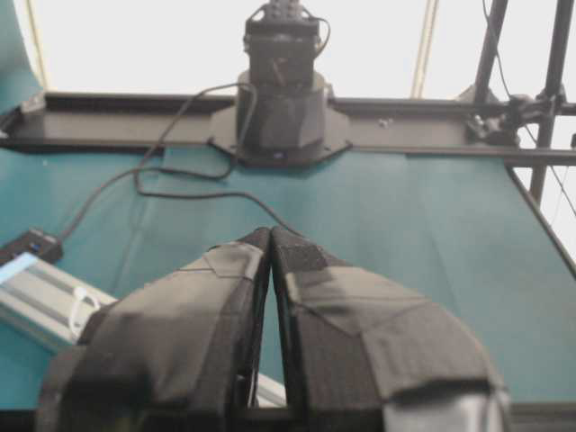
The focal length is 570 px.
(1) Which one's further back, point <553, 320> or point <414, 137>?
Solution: Point <414, 137>
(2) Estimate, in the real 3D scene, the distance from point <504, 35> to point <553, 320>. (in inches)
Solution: 21.1 inches
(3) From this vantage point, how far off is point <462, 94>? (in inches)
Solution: 37.8 inches
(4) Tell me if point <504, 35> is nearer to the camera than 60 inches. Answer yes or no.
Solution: Yes
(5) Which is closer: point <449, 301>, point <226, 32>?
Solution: Point <449, 301>
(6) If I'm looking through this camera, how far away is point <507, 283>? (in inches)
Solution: 23.0 inches
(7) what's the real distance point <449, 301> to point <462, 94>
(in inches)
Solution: 20.2 inches
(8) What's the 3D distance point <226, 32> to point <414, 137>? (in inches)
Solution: 29.1 inches
